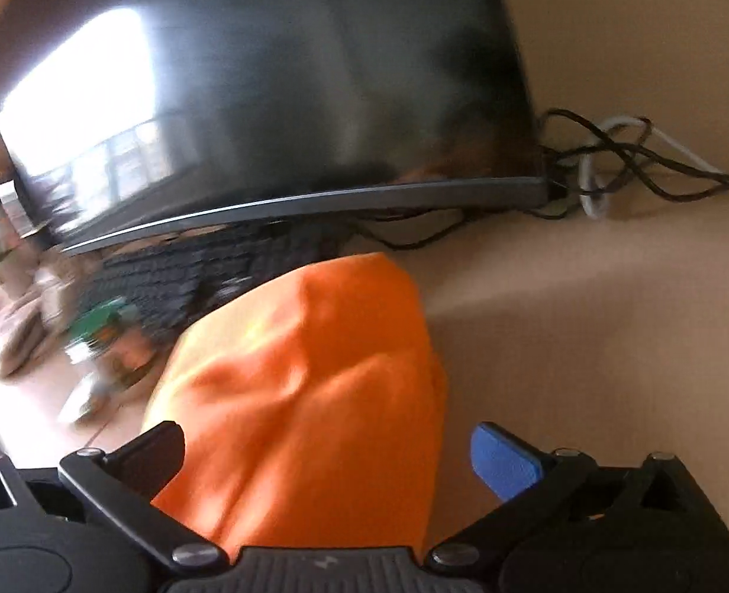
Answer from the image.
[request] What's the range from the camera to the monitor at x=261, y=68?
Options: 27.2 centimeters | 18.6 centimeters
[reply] 27.2 centimeters
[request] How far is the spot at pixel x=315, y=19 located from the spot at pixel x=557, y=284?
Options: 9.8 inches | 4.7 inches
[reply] 9.8 inches
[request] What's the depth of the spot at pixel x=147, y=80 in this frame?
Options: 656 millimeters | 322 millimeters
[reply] 322 millimeters
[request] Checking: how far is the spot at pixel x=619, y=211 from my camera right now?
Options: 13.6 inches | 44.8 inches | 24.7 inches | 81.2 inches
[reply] 13.6 inches
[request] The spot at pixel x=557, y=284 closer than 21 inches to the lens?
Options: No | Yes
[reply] Yes
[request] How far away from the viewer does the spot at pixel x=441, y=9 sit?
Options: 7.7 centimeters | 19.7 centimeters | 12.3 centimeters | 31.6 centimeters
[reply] 19.7 centimeters
